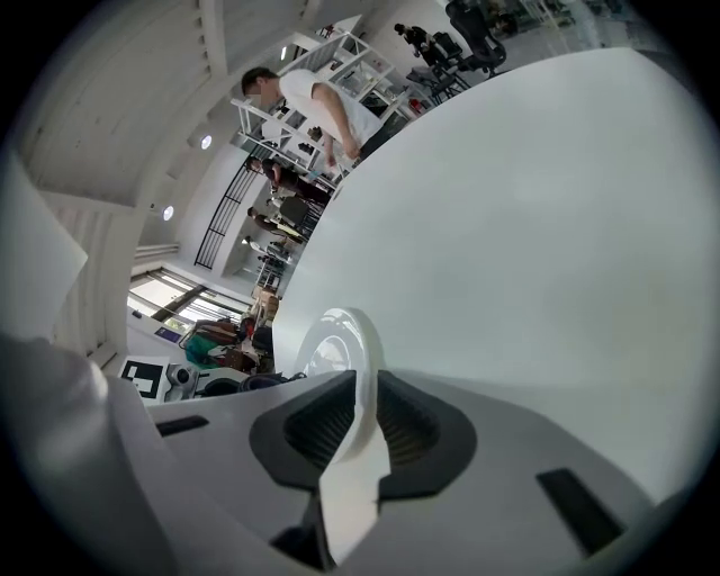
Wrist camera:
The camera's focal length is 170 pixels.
Operator: Give the depth of the surface at (260, 329) relative to the camera. In m, please.
Robot: The range from the camera to the surface at (260, 329) is 2.23m.
Operator: I want to know how far the surface at (217, 326) is from the camera. In m, please.
Robot: In this image, the depth of the surface at (217, 326) is roughly 2.41m.
Operator: Quick one: the surface at (456, 351) nearer the lens than the surface at (384, 290)?
Robot: Yes.
Operator: Tell me whether the surface at (403, 236) is closer to the camera than the surface at (365, 136).
Robot: Yes.
Operator: please estimate depth for the surface at (259, 363)
In m, please.
Robot: Seen from the camera, the surface at (259, 363) lies at a depth of 2.38m.
Operator: Distance, the surface at (456, 351) to the surface at (365, 136)? In m, please.
Robot: The distance from the surface at (456, 351) to the surface at (365, 136) is 2.27m.
